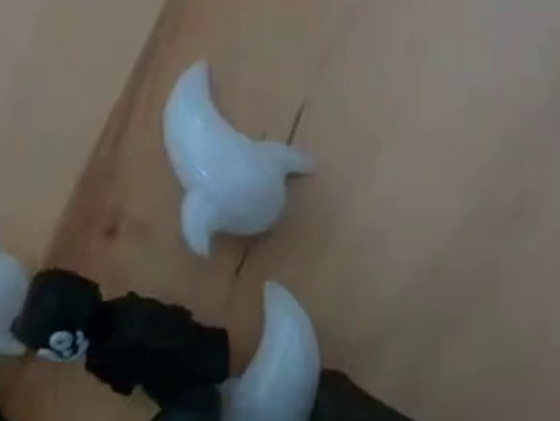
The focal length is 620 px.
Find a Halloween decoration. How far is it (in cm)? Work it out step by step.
Pixel: (235, 168)
Opposite edges: (164, 126), (274, 223)
Size in pixels = √((274 − 164)² + (223 − 126)²) = 147 px
Physical size ≈ 2.5 cm
Depth = focal length × physical size ÷ size in pixels = 620 × 2.5 ÷ 147 = 10.5 cm
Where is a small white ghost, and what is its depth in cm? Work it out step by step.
Pixel: (273, 391)
Opposite edges: (223, 387), (317, 390)
Size in pixels = √((317 − 223)² + (390 − 387)²) = 94 px
Physical size ≈ 1.4 cm
Depth = focal length × physical size ÷ size in pixels = 620 × 1.4 ÷ 94 = 9.2 cm
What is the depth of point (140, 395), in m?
0.110
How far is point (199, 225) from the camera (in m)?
0.100
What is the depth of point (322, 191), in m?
0.105
